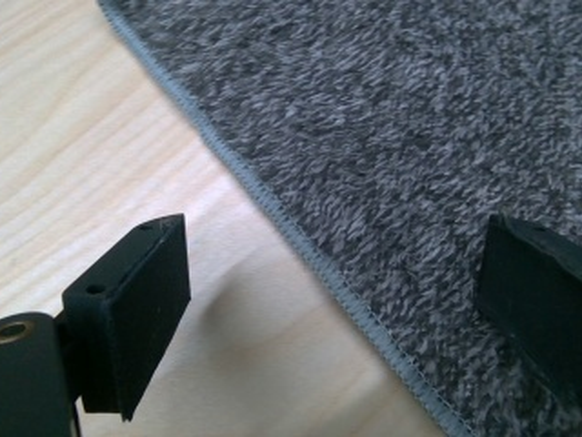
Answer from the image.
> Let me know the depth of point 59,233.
13 cm or so.
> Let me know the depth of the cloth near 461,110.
11 cm or so.
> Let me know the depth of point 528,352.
7 cm or so.
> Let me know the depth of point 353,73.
12 cm or so.
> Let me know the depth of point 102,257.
8 cm or so.
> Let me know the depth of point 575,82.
11 cm or so.
